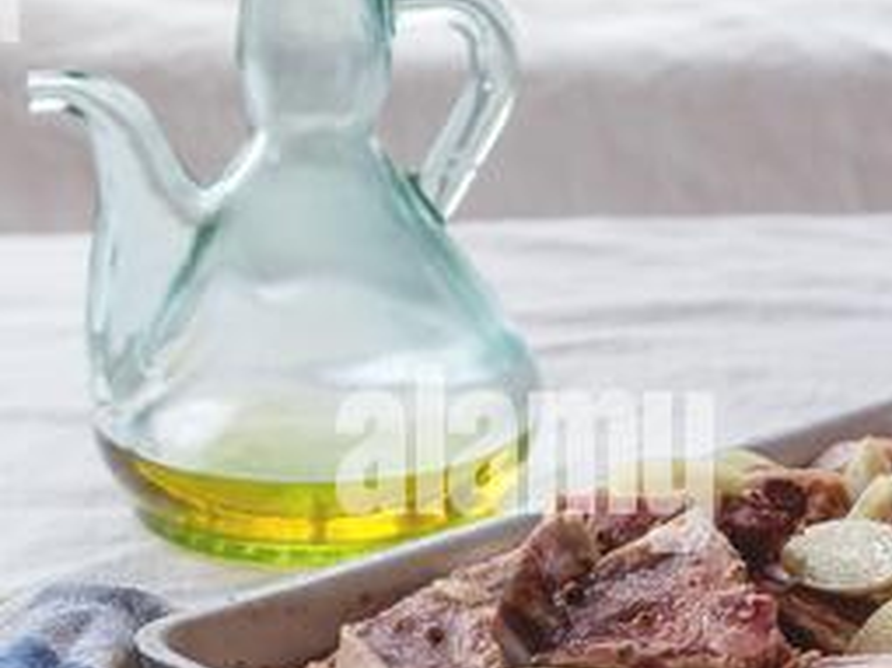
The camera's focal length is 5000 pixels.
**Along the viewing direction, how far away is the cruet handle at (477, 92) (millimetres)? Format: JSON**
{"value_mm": 1358}

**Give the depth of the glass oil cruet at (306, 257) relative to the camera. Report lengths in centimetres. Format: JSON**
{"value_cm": 132.2}

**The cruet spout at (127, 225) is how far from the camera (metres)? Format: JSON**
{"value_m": 1.334}

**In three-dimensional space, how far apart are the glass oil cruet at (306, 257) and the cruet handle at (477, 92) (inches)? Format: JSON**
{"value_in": 2.9}

